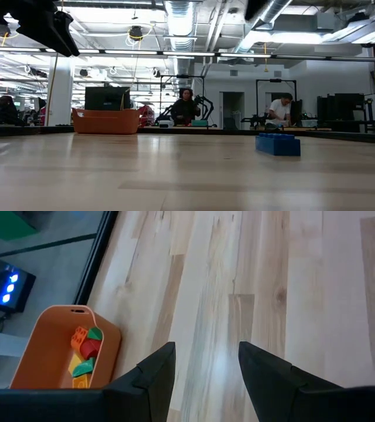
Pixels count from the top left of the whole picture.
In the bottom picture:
how far to strafe and how far to raise or lower to aim at the orange bin at (58, 351)
Answer in mm. Answer in a sentence.

Translate 265 mm to the left and 131 mm down.

how far do I still have to push forward to be even with the orange bin at (58, 351)
Answer in mm. Tell me briefly.

Estimated 224 mm.

